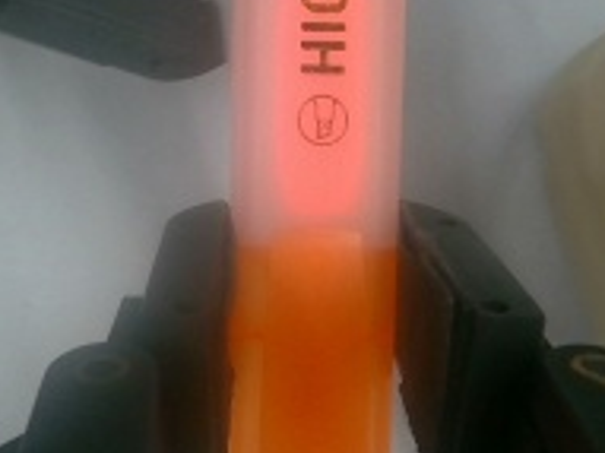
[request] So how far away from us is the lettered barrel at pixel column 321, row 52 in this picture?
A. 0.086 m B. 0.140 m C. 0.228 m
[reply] A
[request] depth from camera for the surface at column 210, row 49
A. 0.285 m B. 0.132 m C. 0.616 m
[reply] B
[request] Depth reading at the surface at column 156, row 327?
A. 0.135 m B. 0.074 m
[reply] B
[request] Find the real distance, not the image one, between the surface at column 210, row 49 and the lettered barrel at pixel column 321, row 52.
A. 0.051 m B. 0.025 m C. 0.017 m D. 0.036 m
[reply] A
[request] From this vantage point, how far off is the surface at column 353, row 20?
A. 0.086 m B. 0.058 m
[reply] A
